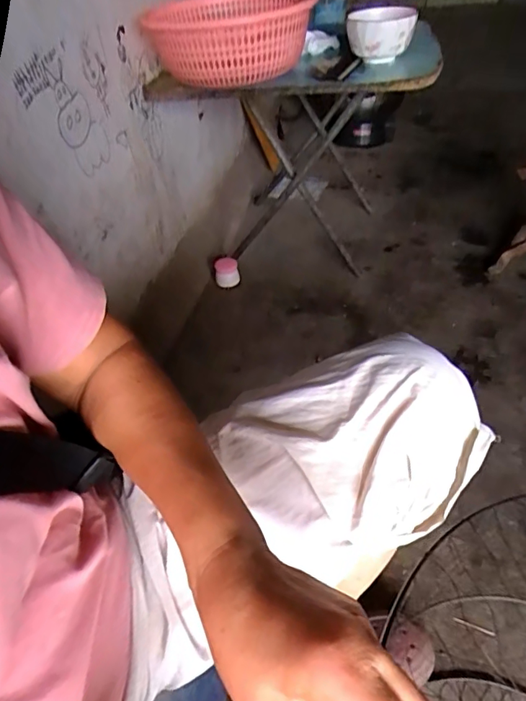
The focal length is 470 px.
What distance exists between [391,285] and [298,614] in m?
1.004

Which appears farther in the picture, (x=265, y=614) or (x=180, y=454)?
(x=180, y=454)

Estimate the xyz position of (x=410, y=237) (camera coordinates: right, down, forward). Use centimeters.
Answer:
(40.3, -30.8, 130.2)

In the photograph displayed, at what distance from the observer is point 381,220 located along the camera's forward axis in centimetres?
140.6

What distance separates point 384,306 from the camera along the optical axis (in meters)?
1.146

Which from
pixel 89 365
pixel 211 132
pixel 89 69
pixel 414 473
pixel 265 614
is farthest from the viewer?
pixel 211 132

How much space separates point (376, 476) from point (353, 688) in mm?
182

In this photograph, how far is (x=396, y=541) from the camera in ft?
1.408

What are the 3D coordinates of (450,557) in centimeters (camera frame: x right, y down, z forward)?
(27.1, 29.9, 69.0)

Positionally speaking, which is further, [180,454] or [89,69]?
[89,69]

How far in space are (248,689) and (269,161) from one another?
67.79 inches

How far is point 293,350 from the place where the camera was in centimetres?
106.3

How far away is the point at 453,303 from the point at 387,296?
15.2 cm

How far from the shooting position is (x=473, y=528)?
2.352ft

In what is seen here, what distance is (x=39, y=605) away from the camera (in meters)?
0.274

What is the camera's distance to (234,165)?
63.72 inches

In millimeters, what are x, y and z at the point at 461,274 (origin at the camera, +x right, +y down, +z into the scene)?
(497, -191, 1195)

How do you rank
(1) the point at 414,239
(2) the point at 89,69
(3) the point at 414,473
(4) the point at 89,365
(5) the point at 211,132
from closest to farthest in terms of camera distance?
(4) the point at 89,365 → (3) the point at 414,473 → (2) the point at 89,69 → (1) the point at 414,239 → (5) the point at 211,132

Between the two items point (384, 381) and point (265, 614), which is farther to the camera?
point (384, 381)

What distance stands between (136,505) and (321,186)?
1383mm

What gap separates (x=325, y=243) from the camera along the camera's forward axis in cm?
125.6

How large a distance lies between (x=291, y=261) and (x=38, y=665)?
116.4 cm

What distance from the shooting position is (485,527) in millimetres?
724
